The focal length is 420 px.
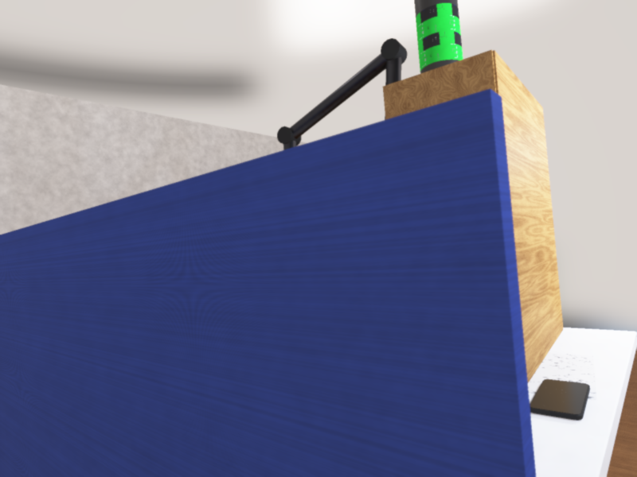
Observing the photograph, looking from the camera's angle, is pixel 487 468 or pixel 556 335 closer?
pixel 487 468

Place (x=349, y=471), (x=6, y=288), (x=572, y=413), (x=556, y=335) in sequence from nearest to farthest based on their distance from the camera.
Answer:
1. (x=349, y=471)
2. (x=572, y=413)
3. (x=6, y=288)
4. (x=556, y=335)

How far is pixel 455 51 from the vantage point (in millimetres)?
839

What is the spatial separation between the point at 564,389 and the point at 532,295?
19.7cm

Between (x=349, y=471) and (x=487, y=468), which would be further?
(x=349, y=471)

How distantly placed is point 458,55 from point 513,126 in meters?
0.190

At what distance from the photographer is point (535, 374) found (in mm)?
763

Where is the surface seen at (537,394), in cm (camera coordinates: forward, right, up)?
(65.2, 34.3, -24.6)

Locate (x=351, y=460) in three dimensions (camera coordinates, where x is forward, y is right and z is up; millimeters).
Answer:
(291, 23, -156)

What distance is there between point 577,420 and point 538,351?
0.836 ft

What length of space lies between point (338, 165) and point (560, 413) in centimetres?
53.0

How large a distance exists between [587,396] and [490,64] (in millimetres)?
560

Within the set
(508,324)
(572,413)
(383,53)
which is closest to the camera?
(508,324)

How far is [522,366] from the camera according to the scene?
0.229 meters

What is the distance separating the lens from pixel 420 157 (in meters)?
0.248

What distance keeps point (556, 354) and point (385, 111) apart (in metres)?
0.621

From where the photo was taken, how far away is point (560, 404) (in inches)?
24.01

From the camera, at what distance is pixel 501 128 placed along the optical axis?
0.758ft

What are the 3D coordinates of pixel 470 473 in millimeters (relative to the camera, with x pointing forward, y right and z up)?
(236, 86, -134)

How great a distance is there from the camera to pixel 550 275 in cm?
98.6

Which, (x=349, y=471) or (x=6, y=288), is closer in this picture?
(x=349, y=471)

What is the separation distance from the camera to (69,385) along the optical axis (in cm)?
63.1

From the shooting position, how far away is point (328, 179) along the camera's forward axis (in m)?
0.294
